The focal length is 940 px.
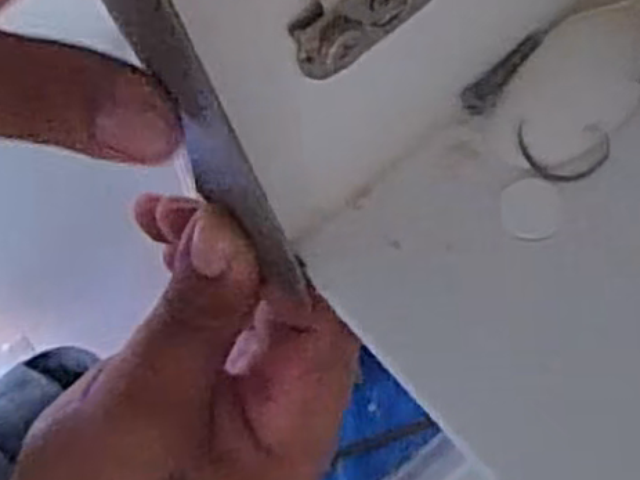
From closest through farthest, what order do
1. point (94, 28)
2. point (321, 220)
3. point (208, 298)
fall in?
1. point (94, 28)
2. point (321, 220)
3. point (208, 298)

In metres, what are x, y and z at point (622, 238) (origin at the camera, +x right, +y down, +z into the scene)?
(0.074, 0.000, 0.222)

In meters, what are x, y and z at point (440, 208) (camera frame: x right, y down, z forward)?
(0.030, -0.008, 0.233)

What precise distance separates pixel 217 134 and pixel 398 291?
2.46 inches

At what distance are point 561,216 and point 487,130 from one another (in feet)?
0.098

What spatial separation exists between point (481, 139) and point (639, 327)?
62 millimetres

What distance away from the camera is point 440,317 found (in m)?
0.225

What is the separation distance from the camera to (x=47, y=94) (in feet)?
0.703

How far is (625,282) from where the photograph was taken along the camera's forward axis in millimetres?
218

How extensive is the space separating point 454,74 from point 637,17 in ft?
0.171

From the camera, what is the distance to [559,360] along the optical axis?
0.709 ft

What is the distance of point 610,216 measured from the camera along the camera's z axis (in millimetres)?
225

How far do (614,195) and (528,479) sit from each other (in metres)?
0.072

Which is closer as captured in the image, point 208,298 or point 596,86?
point 596,86

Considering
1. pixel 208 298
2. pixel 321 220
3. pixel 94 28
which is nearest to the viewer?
pixel 94 28

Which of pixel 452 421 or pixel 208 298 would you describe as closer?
pixel 452 421

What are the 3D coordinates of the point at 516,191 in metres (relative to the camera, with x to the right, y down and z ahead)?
(0.049, -0.012, 0.231)

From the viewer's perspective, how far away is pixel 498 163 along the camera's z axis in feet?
0.769

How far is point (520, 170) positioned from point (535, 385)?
2.12 inches

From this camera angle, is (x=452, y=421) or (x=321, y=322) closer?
(x=452, y=421)

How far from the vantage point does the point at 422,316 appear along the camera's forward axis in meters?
0.226

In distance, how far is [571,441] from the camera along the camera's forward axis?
20.8 cm

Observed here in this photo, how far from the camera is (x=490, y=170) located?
234mm
